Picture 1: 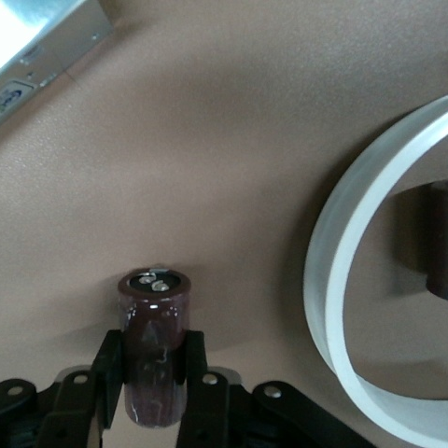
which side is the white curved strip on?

right

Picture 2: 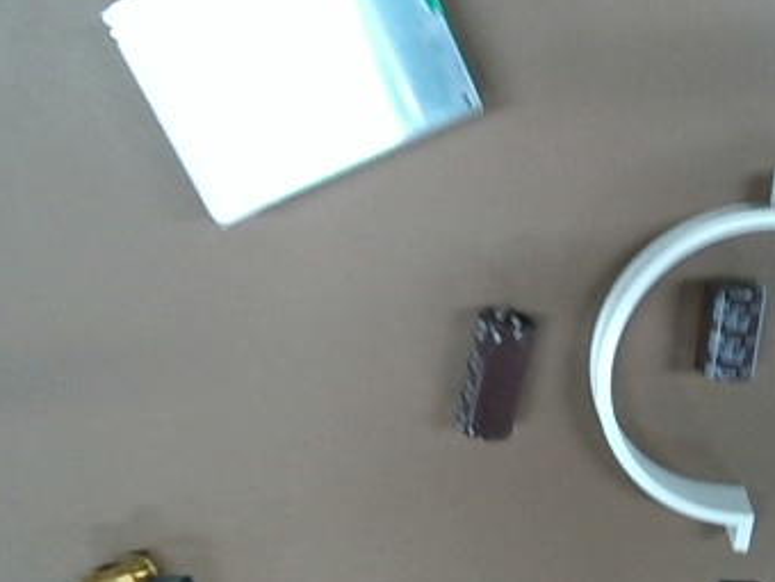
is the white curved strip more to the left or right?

right

